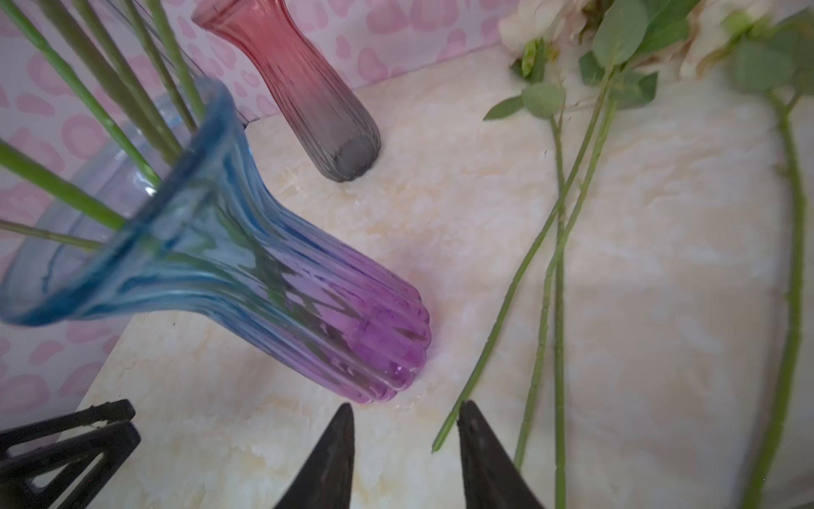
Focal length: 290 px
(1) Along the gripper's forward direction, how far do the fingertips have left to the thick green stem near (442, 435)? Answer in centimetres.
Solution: 7.4 centimeters
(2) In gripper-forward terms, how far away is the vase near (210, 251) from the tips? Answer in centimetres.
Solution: 3.3 centimeters
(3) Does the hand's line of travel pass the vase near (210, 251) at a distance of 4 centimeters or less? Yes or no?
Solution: No
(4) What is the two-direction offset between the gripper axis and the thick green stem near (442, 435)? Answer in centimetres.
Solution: Right by 3.1 centimeters, down by 12.5 centimeters
